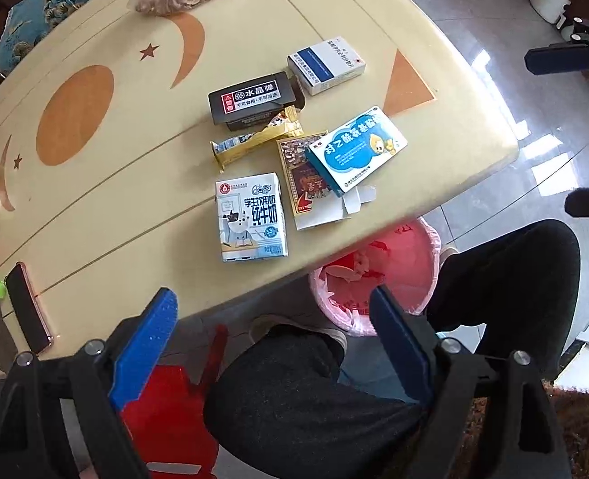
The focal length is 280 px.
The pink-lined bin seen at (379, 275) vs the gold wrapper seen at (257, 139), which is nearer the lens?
It's the gold wrapper.

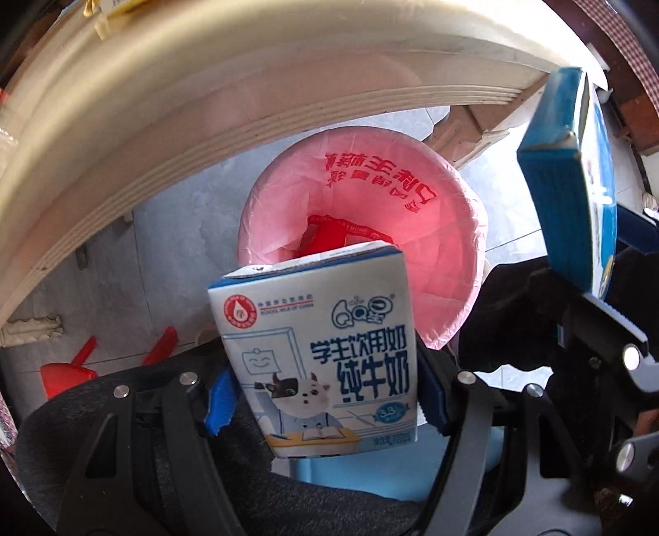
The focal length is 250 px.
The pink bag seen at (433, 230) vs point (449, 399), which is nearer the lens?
It's point (449, 399).

